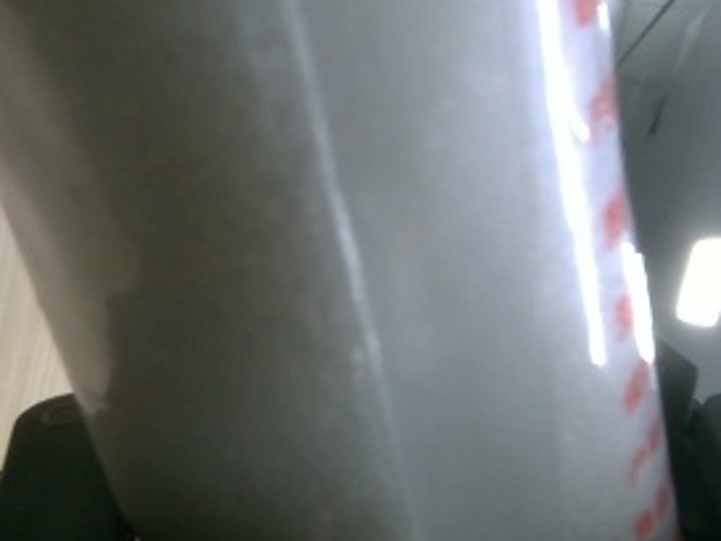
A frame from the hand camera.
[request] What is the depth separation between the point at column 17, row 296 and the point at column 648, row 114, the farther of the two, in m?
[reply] 1.995 m.
